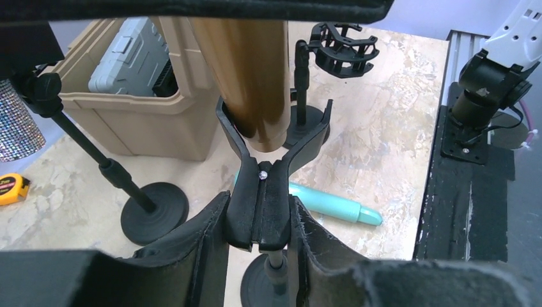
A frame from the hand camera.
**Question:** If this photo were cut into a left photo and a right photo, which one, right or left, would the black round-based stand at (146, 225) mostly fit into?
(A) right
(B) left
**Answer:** B

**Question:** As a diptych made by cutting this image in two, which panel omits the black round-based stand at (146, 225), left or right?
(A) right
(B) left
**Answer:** A

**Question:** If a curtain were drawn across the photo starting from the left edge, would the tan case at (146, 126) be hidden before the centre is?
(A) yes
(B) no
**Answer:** A

